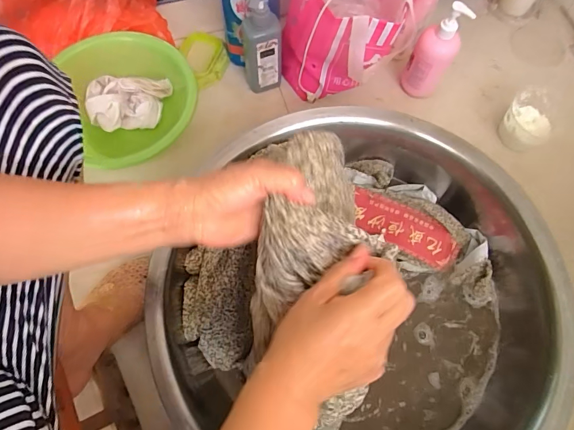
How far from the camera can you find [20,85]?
345 mm

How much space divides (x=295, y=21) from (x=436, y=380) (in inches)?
23.87

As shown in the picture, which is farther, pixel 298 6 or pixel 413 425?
pixel 298 6

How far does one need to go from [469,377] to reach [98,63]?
0.829 m

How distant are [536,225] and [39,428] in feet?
1.984

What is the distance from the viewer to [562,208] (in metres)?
0.687

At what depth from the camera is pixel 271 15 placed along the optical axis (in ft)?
2.094

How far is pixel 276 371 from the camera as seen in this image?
0.295 metres

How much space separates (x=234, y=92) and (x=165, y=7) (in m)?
0.282

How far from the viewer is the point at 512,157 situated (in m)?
0.737

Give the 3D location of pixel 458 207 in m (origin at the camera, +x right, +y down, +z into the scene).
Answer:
(0.287, -0.013, 0.645)

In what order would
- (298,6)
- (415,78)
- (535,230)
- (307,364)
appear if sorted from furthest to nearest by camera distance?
(415,78), (298,6), (535,230), (307,364)

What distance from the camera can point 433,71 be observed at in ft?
2.265

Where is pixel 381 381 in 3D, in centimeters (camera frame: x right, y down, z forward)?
(13.7, 24.0, 55.6)

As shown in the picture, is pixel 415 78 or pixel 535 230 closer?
pixel 535 230

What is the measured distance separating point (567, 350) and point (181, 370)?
0.497 m

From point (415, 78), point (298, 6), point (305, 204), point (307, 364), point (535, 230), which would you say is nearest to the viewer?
point (307, 364)

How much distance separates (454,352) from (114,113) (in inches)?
27.32

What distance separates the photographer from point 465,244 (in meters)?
0.621

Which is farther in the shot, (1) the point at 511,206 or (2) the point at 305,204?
(1) the point at 511,206

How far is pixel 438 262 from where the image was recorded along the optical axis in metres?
0.615

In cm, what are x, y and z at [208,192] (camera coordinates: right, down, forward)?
(-6.5, -1.8, 32.0)

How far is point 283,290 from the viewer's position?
0.343 meters
